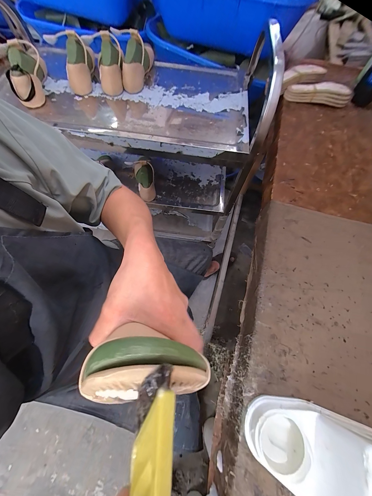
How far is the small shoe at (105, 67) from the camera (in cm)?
56.0
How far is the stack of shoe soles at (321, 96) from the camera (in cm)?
64.6
